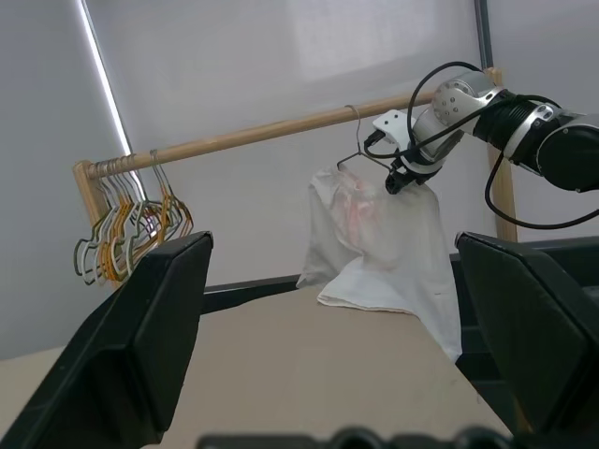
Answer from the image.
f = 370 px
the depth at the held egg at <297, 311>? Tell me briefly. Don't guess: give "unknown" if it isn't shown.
unknown
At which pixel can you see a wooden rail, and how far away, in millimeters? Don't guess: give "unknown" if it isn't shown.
<280, 132>, 694 mm
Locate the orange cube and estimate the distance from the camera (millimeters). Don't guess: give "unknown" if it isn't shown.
unknown
